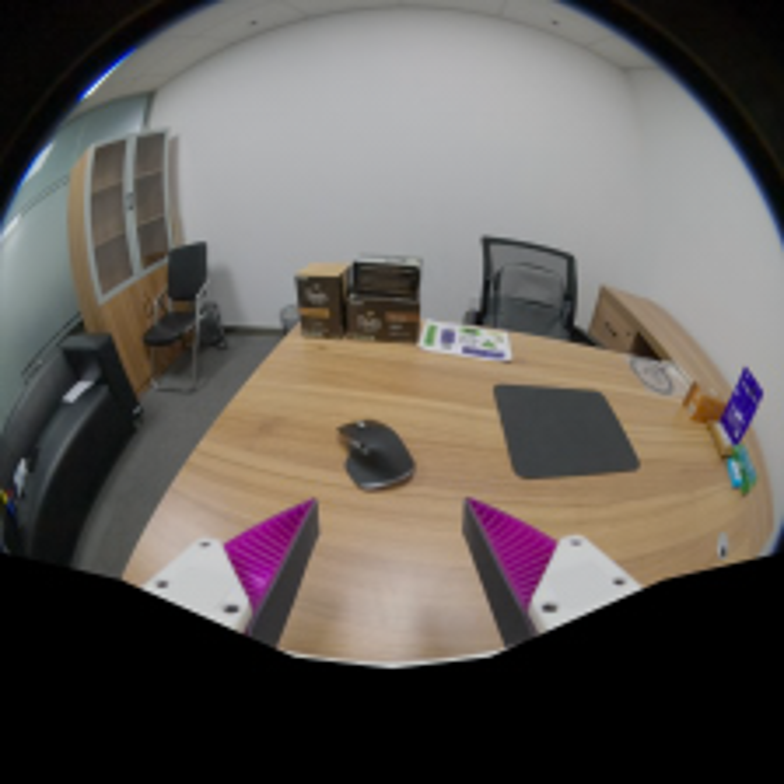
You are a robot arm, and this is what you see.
the dark computer mouse at [379, 460]_width: 74 mm
